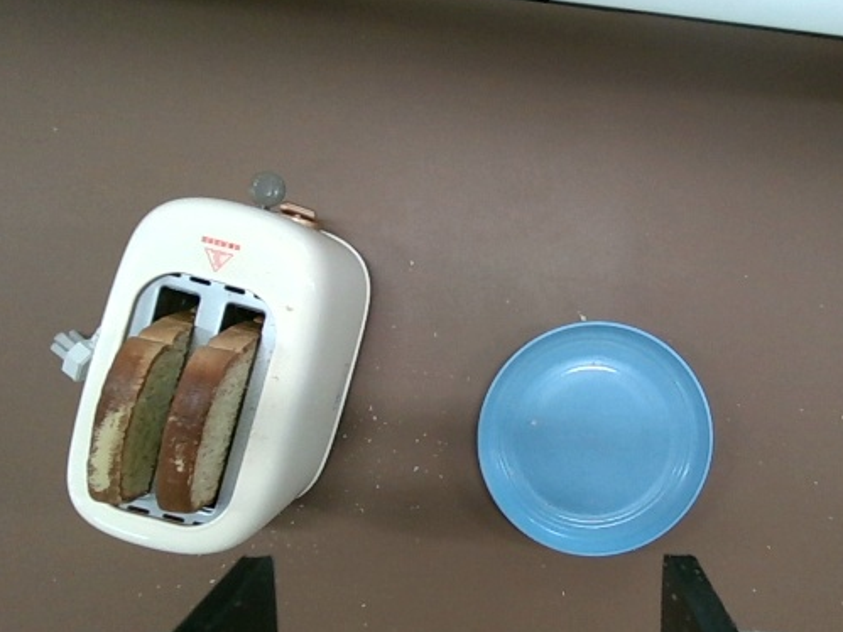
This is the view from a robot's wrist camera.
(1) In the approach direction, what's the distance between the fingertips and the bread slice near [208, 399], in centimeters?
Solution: 18.5 cm
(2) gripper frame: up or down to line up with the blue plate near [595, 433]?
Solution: Down
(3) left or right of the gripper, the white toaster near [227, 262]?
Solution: Left
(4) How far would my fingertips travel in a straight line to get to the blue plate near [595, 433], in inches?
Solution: 16.1 in
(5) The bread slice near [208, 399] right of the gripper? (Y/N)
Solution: N
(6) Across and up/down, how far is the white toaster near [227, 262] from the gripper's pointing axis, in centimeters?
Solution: 16.4 cm to the left, 7.7 cm up
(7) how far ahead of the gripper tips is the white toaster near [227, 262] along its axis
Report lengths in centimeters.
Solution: 24.0 cm
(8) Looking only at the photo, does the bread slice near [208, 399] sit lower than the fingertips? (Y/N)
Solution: N
